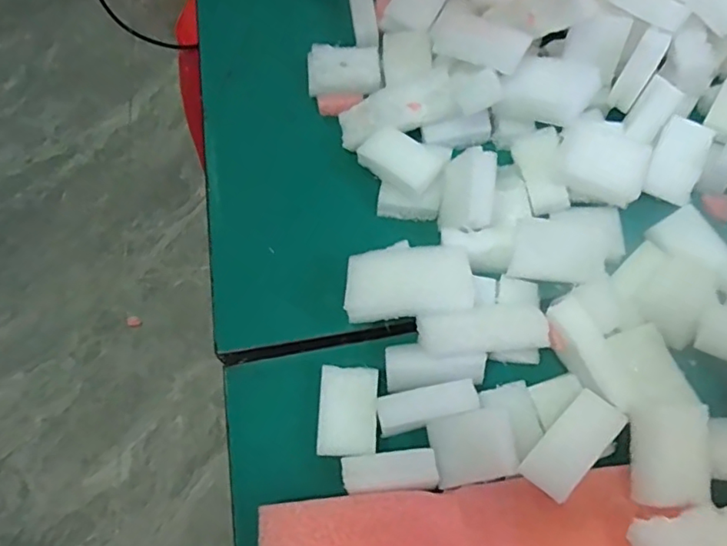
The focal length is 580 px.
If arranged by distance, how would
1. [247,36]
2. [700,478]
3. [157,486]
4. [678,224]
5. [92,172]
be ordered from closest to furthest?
[700,478] < [678,224] < [247,36] < [157,486] < [92,172]

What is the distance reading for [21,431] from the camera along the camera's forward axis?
41.79 inches

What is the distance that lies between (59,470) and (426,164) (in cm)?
99.8

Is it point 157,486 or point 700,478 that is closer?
point 700,478

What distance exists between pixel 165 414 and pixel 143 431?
4.8 cm

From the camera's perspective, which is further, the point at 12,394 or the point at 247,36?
the point at 12,394

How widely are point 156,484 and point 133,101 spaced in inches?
34.75

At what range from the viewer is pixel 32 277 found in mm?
1210

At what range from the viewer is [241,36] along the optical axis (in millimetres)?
398

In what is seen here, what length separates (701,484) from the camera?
242mm

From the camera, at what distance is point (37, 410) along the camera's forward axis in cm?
108.0

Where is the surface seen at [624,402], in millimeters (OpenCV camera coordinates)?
(115, 57, 254)

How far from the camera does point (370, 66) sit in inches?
14.50

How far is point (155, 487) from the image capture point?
3.284ft

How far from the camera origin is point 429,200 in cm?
32.5

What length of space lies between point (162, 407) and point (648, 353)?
0.96 meters

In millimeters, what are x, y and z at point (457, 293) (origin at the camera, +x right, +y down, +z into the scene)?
(47, 10, 286)

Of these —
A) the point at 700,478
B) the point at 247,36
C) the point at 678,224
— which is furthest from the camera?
the point at 247,36

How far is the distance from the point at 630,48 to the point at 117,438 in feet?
3.38

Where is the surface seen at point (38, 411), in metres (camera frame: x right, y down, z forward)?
(-0.609, 0.259, 1.079)

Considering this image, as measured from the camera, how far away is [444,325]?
0.923 ft

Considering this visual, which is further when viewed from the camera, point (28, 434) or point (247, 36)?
point (28, 434)

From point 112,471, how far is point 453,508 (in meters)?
0.93
